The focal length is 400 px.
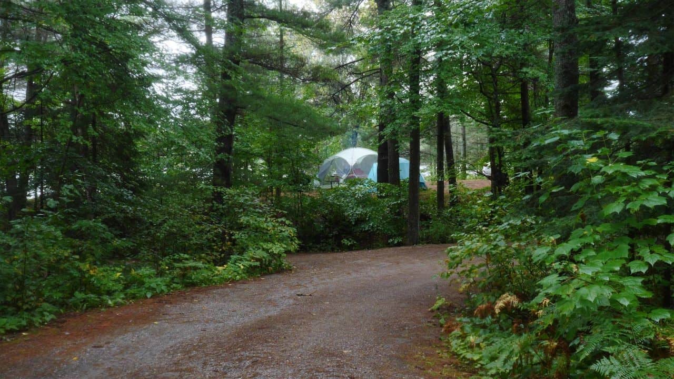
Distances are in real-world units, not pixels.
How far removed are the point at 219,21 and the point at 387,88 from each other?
14.1 feet

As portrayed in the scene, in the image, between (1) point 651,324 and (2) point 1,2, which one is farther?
(2) point 1,2

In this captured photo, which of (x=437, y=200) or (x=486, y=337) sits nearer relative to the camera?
(x=486, y=337)

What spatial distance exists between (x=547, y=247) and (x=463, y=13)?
563 cm

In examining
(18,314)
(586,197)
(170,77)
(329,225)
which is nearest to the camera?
(586,197)

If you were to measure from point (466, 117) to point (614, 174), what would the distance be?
8.94 meters

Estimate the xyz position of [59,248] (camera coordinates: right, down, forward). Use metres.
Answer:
(-3.67, 0.78, 5.31)

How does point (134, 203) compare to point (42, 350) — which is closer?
point (42, 350)

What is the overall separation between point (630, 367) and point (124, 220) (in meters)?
8.12

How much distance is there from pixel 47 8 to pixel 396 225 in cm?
1049

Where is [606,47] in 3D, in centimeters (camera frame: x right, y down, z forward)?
(309, -163, 461)

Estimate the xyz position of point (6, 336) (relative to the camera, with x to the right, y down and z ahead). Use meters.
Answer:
(-3.33, 1.48, 4.04)

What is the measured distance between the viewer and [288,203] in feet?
44.9

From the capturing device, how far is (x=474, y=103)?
11.1 metres

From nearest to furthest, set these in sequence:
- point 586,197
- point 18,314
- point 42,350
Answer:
point 586,197 → point 42,350 → point 18,314

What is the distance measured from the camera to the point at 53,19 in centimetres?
600

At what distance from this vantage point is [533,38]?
742cm

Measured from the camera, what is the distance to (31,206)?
484 inches

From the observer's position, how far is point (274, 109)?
10203 mm

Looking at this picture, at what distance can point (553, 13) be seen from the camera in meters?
5.32

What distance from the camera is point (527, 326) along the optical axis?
12.9ft

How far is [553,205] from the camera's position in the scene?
4.03 m

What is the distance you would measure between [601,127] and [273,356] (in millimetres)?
3734
